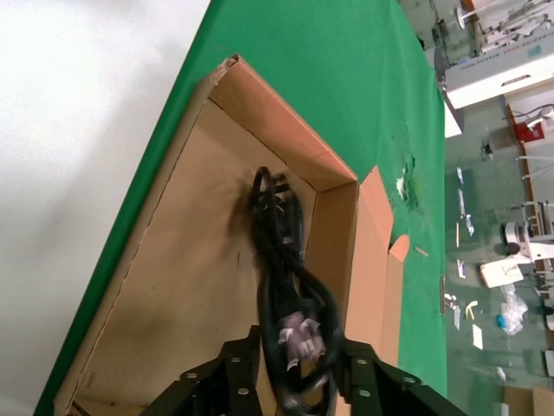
Q1. I want to know how far the surface at 438,270 is from the camera. A rough figure will do.
A1. Approximately 63cm

Q2. In this picture, how far from the camera is the surface at 385,202? A rough figure will do.
A2. Approximately 44cm

Q3. Report the point-to-point distance between the surface at 360,302 and the surface at 439,377. A rough figure will do.
A3. Approximately 34cm

Q4. quick check: the surface at 497,373 or the surface at 323,264 closer to cam?
A4. The surface at 323,264

Q5. What distance separates the surface at 523,16 from the camera? A rough figure will do.
A5. Approximately 497cm

Q6. What's the range from the camera to the surface at 360,302? A rough figure will do.
A6. Approximately 33cm

Q7. In this picture, how far from the camera is the surface at 439,377? A rough figure will do.
A7. Approximately 55cm

